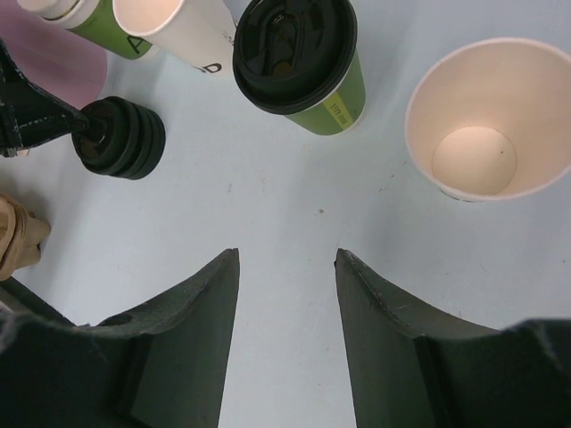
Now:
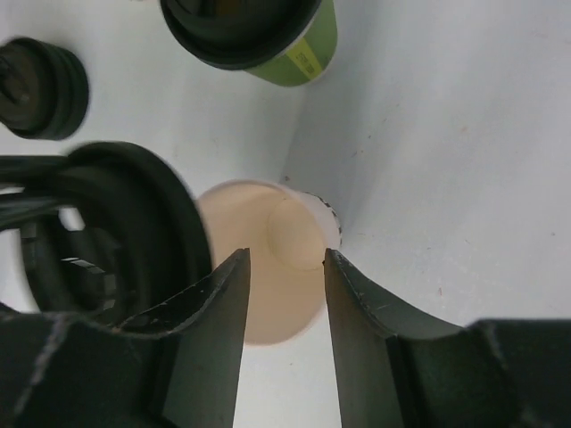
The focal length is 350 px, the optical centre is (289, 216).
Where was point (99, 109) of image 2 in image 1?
[171, 155]
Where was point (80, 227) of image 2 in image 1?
moved
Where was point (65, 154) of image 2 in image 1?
moved
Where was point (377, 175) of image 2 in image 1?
[400, 208]
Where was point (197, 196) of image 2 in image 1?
[244, 226]
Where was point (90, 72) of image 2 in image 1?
[168, 127]
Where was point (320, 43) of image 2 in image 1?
[350, 98]
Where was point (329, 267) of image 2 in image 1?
on the gripper
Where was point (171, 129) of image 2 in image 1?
[227, 171]
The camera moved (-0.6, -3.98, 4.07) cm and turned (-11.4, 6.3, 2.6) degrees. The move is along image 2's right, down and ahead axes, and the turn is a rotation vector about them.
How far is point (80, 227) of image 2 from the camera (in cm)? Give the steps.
Same point in image 1: it moved, so can't triangulate
Depth by eye ≈ 12.4 cm
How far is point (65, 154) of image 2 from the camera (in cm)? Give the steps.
Same point in image 1: it moved, so can't triangulate
Depth by eye ≈ 12.2 cm
